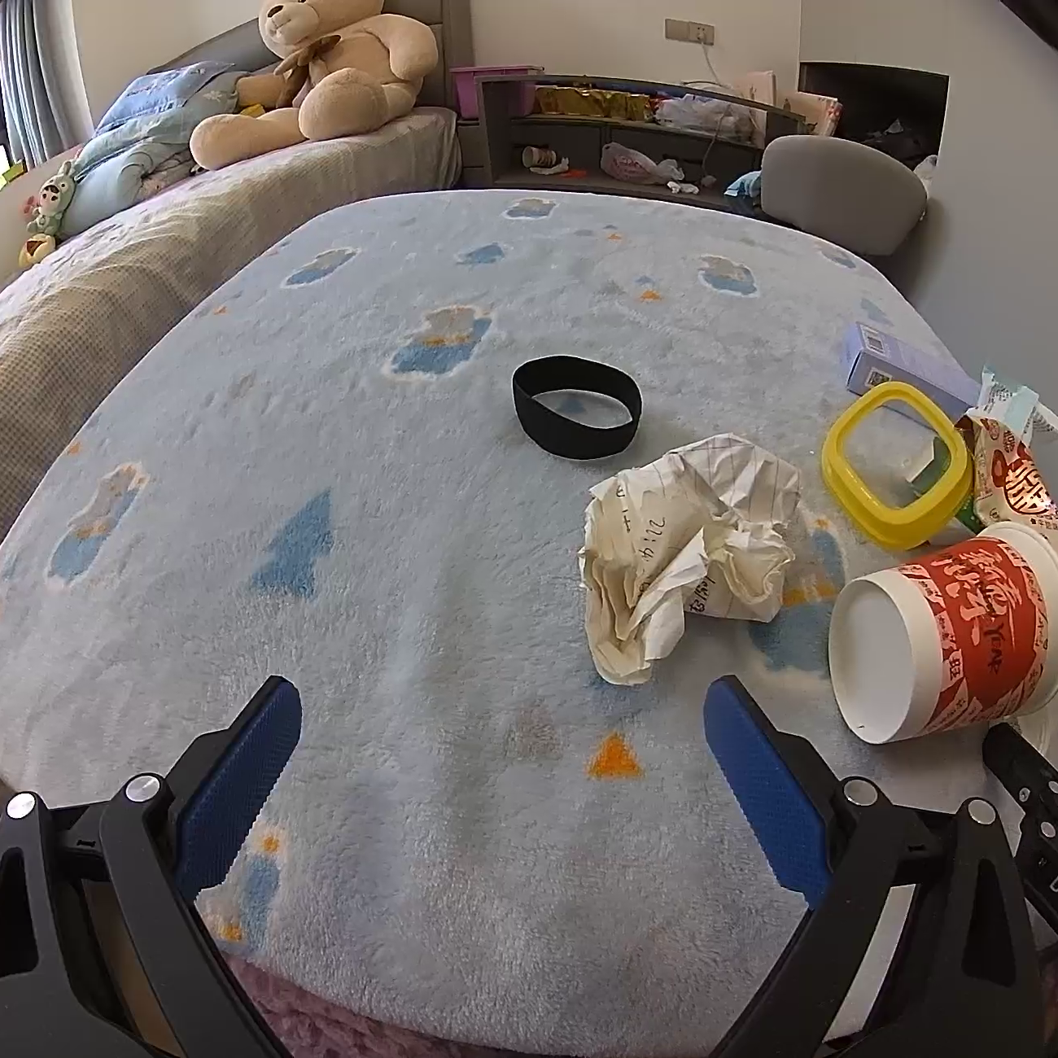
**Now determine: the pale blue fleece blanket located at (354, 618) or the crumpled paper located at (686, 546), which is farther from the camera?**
the pale blue fleece blanket

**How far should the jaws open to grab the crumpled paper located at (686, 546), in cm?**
5.6 centimeters

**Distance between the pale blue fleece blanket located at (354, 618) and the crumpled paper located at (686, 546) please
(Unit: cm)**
11.4 centimeters

